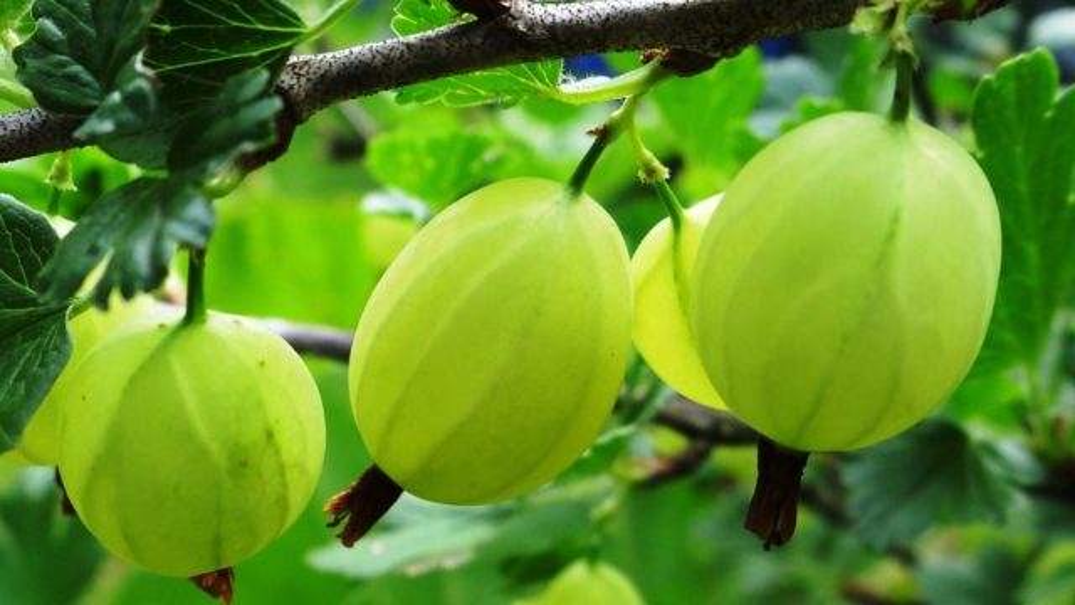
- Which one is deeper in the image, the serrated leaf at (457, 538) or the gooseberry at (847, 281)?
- The serrated leaf is deeper.
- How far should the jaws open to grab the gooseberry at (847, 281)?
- Looks like 2 cm.
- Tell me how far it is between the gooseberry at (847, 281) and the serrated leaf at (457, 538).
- Looks like 10 cm.
